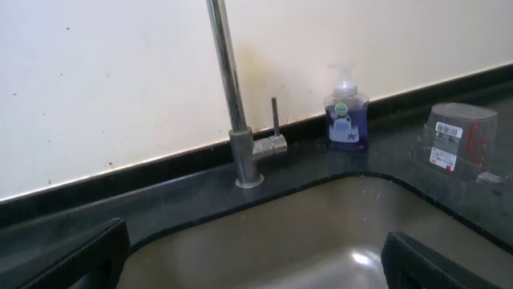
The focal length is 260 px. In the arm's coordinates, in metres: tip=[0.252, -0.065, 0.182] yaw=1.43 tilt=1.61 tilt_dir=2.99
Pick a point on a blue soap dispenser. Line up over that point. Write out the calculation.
Blue soap dispenser: pixel (345, 116)
Where the gripper would land: below the image
Offset right in the image ≈ 0.141 m
Offset up in the image ≈ 0.399 m
Image right, in the arm's axes = (cos(yaw), sin(yaw)) = (cos(1.43), sin(1.43)) = (0.140, 0.990)
Image up, in the arm's axes = (-sin(yaw), cos(yaw)) = (-0.990, 0.140)
Move = offset right * image right + offset up * image up = 0.141 * (0.140, 0.990) + 0.399 * (-0.990, 0.140) = (-0.375, 0.195) m
Target = tip + move = (0.252, -0.065) + (-0.375, 0.195) = (-0.123, 0.130) m
Length of the move = sqrt((-0.375)^2 + 0.195^2) = 0.423 m
Lined up before moving (within 0.02 m)? 0.423 >= 0.02, so no
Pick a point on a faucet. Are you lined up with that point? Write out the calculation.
Faucet: pixel (232, 88)
Where the gripper would land: below the image
Offset right in the image ≈ -0.043 m
Offset up in the image ≈ 0.317 m
Image right, in the arm's axes = (cos(yaw), sin(yaw)) = (cos(1.43), sin(1.43)) = (0.140, 0.990)
Image up, in the arm's axes = (-sin(yaw), cos(yaw)) = (-0.990, 0.140)
Move = offset right * image right + offset up * image up = -0.043 * (0.140, 0.990) + 0.317 * (-0.990, 0.140) = (-0.320, 0.002) m
Target = tip + move = (0.252, -0.065) + (-0.320, 0.002) = (-0.068, -0.063) m
Length of the move = sqrt((-0.320)^2 + 0.002^2) = 0.320 m
Lined up (within 0.02 m)? 0.320 >= 0.02, so no
